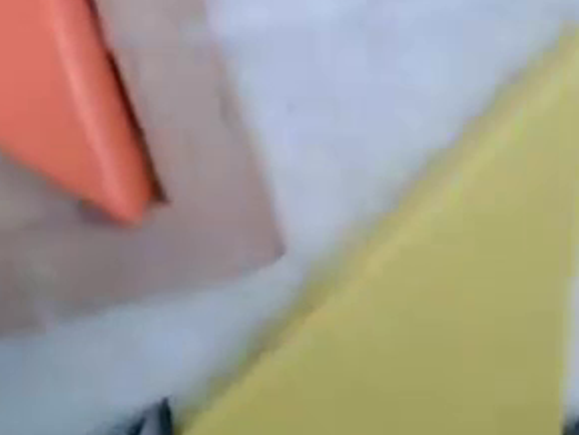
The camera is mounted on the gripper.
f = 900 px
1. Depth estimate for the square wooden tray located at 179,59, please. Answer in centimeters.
Estimated at 9.0cm.
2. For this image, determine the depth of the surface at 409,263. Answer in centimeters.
The depth is 10.0cm.
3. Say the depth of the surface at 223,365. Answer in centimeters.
It's about 10.7cm away.
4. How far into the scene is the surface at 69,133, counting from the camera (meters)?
I'd say 0.086m.
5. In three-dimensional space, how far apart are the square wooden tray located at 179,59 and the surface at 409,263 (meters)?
About 0.033m.
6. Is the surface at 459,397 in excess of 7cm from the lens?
yes
